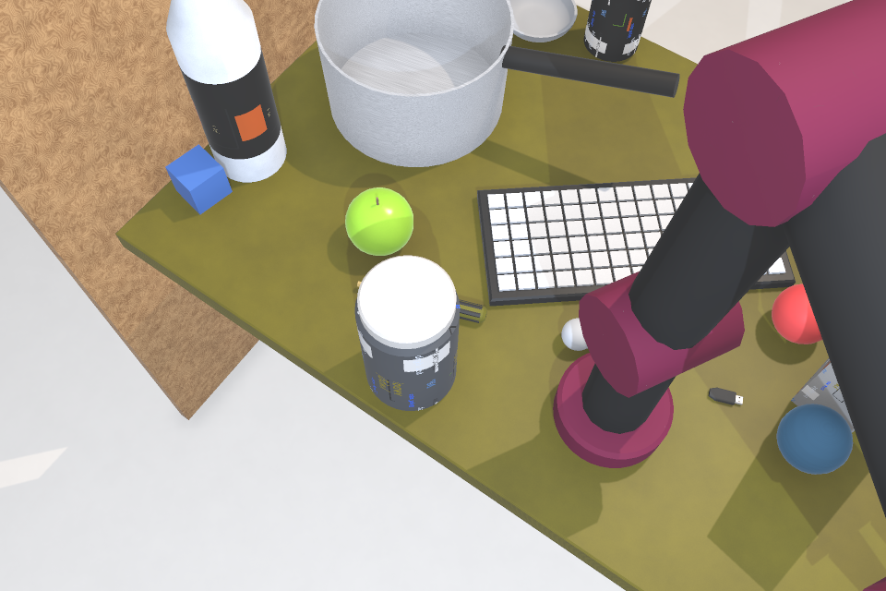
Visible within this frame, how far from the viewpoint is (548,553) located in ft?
5.087

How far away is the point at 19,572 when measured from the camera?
152.6cm

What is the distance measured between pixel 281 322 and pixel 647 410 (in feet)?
1.155

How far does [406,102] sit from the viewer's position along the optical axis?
794mm

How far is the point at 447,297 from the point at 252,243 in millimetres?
282

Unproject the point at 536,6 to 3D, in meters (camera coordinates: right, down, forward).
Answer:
(0.112, -0.346, 0.996)

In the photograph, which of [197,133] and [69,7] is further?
[197,133]

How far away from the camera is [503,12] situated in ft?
2.836

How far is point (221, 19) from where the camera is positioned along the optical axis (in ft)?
2.300

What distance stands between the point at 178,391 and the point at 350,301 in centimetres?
87.3

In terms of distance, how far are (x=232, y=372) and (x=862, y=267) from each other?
59.83 inches

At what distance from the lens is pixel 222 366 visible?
1.667 m

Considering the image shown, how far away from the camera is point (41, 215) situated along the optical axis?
1024 millimetres

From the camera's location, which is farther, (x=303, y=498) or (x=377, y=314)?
(x=303, y=498)

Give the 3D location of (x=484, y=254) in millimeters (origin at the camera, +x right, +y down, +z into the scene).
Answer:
(41, -41, 834)

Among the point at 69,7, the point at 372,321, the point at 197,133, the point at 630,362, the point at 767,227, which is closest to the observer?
the point at 767,227

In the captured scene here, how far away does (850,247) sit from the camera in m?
0.329
